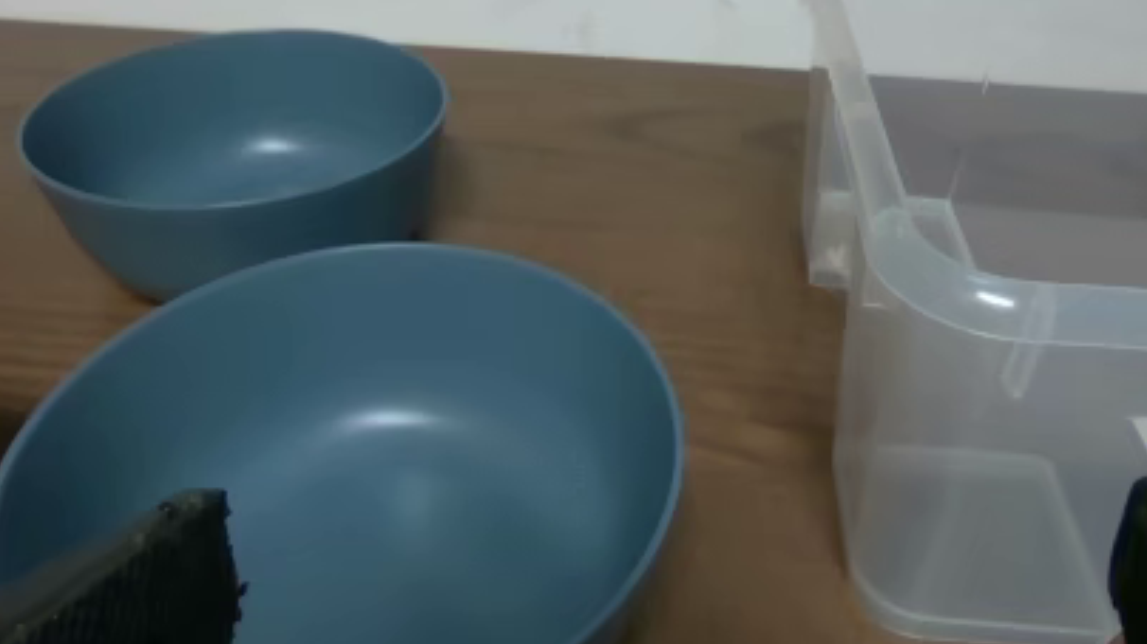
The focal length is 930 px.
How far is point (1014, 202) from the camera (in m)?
0.463
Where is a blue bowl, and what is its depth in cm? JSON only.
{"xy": [231, 151], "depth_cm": 46.1}
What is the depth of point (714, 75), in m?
0.601
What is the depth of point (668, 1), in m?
0.592
